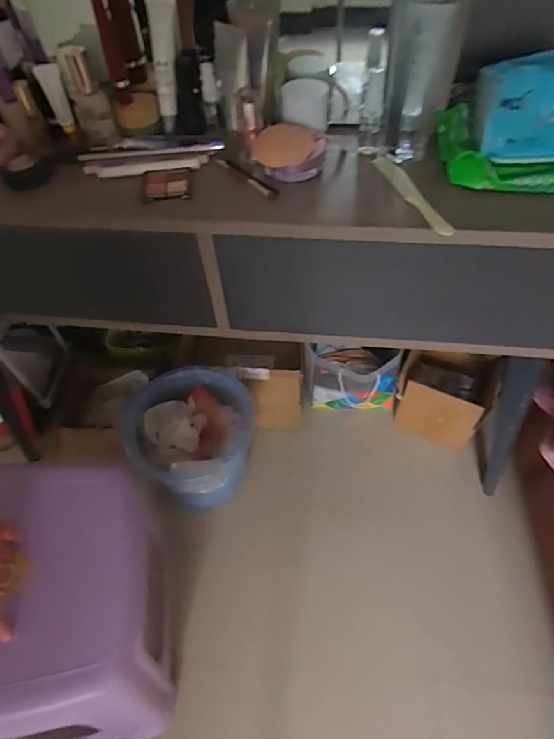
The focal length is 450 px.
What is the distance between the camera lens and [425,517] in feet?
3.332

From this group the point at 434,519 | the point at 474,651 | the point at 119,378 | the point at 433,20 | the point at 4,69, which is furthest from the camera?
the point at 119,378

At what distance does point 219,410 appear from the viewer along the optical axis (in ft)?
3.316

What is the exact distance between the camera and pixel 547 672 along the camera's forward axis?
828 millimetres

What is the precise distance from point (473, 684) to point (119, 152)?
1070 millimetres

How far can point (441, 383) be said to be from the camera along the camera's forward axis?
1.205 metres

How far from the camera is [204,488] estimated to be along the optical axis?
0.907 meters

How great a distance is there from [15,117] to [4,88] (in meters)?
0.066

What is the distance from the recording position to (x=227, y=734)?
86.0cm

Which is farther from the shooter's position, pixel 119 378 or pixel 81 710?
pixel 119 378

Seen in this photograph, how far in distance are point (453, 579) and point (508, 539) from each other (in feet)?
0.505

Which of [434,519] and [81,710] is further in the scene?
[434,519]

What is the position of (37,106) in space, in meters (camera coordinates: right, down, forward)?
(-0.322, -0.354, 0.610)

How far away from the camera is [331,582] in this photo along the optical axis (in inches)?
38.07

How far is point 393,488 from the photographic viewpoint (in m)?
1.053

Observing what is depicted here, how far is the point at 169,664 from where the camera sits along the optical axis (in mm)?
882

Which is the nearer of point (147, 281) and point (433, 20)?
point (433, 20)

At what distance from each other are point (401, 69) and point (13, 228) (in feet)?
1.554

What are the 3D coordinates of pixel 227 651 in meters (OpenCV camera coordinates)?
(-0.099, 0.563, 0.905)

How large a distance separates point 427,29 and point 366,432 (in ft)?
2.787

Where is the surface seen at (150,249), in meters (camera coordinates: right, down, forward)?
(-0.158, -0.150, 0.563)

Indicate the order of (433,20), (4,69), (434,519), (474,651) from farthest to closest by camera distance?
(434,519) → (474,651) → (4,69) → (433,20)

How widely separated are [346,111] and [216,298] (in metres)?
0.334
